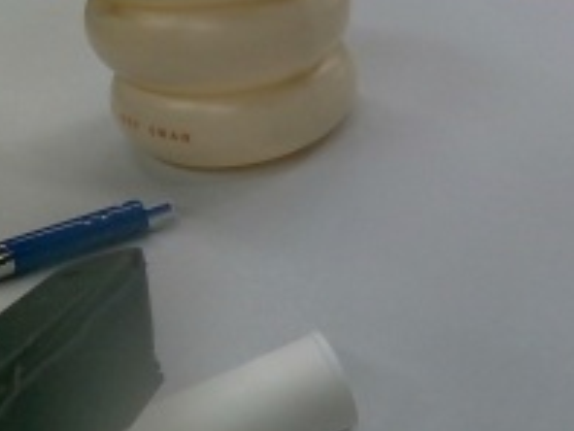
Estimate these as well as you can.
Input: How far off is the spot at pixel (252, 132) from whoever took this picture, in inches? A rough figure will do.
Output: The spot at pixel (252, 132) sits about 10 inches away.
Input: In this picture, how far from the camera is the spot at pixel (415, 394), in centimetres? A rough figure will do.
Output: Looks like 16 centimetres.
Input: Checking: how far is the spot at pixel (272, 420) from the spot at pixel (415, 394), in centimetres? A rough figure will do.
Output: Roughly 4 centimetres.
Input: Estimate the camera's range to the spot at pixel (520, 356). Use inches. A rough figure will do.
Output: 6 inches from the camera.
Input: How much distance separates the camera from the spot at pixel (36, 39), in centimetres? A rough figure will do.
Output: Looks like 40 centimetres.
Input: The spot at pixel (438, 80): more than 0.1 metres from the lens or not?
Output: yes
